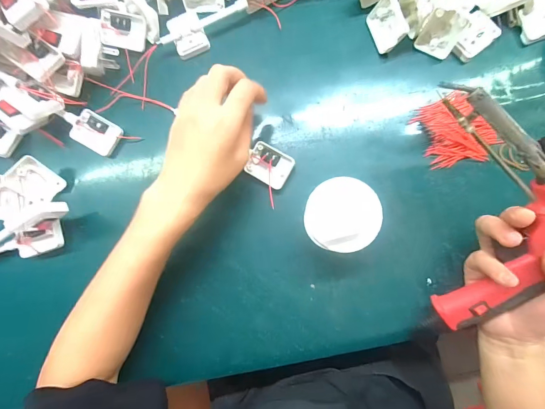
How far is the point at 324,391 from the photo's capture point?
0.38 meters

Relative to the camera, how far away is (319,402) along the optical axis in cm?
36.0

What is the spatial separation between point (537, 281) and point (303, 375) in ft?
0.95

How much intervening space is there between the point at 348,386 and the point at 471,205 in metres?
0.25

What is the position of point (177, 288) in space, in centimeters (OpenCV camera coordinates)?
(-10.3, 9.1, 34.4)

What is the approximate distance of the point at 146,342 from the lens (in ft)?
1.10

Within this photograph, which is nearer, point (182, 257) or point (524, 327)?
point (524, 327)

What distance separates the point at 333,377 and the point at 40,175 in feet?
1.38

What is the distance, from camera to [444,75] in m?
0.36

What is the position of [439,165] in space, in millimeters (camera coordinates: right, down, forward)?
(180, -42, 341)

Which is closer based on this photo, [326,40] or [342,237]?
[342,237]

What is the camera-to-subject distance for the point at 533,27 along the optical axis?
0.34 metres

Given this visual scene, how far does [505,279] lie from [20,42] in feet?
1.60

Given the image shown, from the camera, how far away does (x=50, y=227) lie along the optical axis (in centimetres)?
34.2

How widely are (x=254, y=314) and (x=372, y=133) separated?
23.7 centimetres

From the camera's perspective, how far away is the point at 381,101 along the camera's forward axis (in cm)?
35.8

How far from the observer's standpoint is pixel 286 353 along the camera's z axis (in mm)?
332

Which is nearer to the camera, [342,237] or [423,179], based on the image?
[342,237]

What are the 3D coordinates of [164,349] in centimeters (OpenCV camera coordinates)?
(-11.4, 15.4, 33.6)

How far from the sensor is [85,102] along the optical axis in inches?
14.31

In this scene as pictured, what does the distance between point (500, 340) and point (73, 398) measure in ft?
1.20
